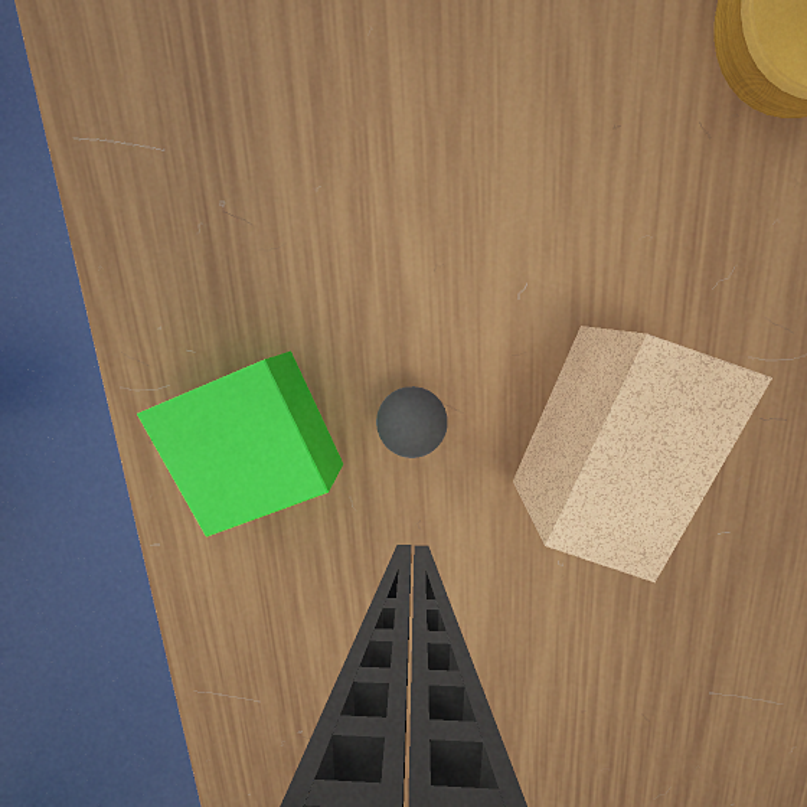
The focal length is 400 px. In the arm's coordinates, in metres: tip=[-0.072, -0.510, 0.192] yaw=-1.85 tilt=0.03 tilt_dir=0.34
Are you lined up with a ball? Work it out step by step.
Ball: pixel (411, 422)
Where the gripper would land: (418, 454)
Offset right in the picture ≈ -0.003 m
Offset up in the picture ≈ 0.019 m
Picture right, in the arm's axes = (cos(yaw), sin(yaw)) = (cos(-1.85), sin(-1.85)) = (-0.276, -0.961)
Picture up, in the arm's axes = (-sin(yaw), cos(yaw)) = (0.961, -0.276)
Move = offset right * picture right + offset up * picture up = -0.003 * (-0.276, -0.961) + 0.019 * (0.961, -0.276) = (0.019, -0.002) m
New position = tip + move = (-0.072, -0.510) + (0.019, -0.002) = (-0.053, -0.512) m
Length of the move = sqrt(0.019^2 + (-0.002)^2) = 0.019 m
Lined up (within 0.02 m)? 0.019 < 0.02, so yes
